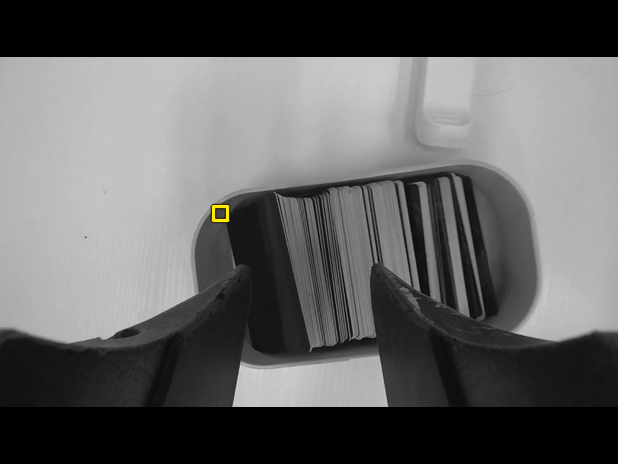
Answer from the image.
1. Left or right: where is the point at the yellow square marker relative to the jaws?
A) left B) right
A
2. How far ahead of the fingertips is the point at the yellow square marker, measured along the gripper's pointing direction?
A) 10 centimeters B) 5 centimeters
B
